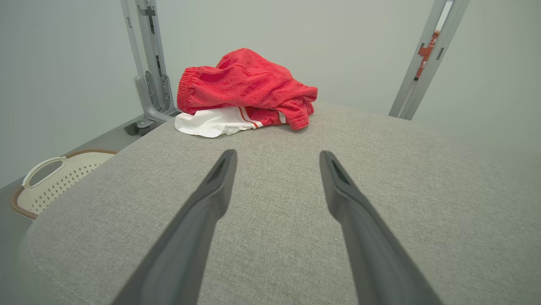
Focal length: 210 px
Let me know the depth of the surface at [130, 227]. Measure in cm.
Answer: 20.1 centimeters.
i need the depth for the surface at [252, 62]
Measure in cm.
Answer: 37.7 centimeters.
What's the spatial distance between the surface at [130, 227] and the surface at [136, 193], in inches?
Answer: 1.7 inches.
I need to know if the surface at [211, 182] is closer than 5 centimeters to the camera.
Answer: No.
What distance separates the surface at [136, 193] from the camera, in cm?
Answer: 23.0 centimeters.
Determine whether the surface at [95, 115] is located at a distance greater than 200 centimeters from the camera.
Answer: No.
